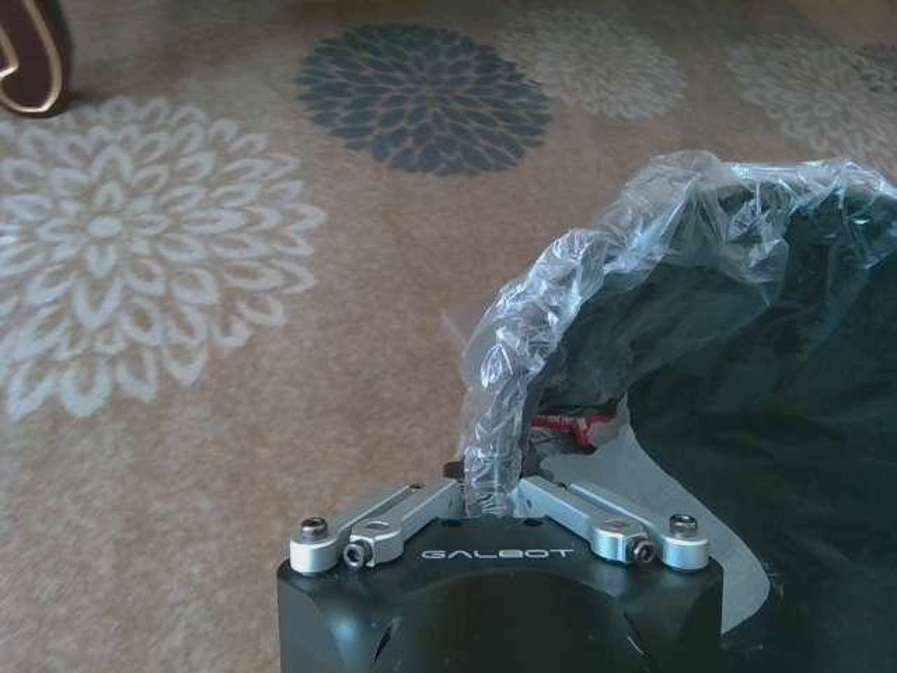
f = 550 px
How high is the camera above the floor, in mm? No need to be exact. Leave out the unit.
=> 473
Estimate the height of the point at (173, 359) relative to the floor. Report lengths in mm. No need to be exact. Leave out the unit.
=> 0
